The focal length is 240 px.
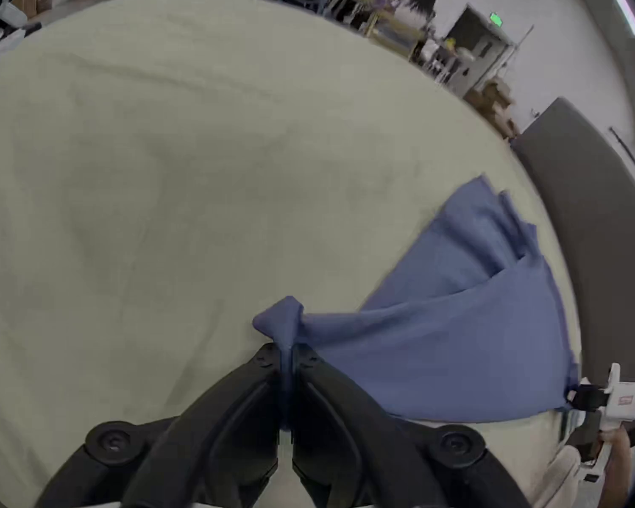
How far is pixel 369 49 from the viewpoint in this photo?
64.3 cm

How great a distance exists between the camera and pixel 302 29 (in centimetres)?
48.3

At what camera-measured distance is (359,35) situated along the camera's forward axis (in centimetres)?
79.6

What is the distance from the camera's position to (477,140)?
2.007 ft

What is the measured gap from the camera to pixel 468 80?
436.5 centimetres

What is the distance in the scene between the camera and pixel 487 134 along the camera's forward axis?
31.76 inches

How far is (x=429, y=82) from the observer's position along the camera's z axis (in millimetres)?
784

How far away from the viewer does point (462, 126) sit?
59.9 centimetres

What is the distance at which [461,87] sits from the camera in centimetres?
464.4
